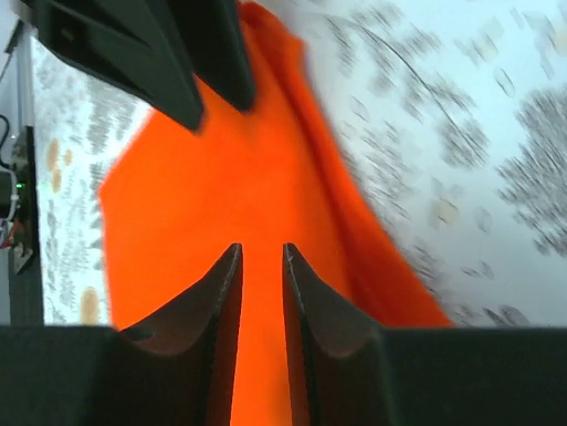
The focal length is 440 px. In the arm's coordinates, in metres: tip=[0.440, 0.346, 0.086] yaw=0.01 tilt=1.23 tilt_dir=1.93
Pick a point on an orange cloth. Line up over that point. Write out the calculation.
Orange cloth: pixel (261, 180)
Going straight down, the gripper lands at: (360, 261)
Error right in the image ≈ -0.040 m
Error up in the image ≈ 0.040 m
Image right, in the arm's axes = (cos(yaw), sin(yaw)) = (cos(0.01), sin(0.01)) = (1.000, 0.010)
Image up, in the arm's axes = (-sin(yaw), cos(yaw)) = (-0.010, 1.000)
Move = error right × image right + error up × image up = -0.040 × (1.000, 0.010) + 0.040 × (-0.010, 1.000) = (-0.040, 0.040) m
New position = tip + move = (0.440, 0.346) + (-0.040, 0.040) = (0.400, 0.386) m
Distance to move = √((-0.040)² + 0.040²) = 0.057 m
Lined up before moving (within 0.02 m)? 0.057 ≥ 0.02, so no
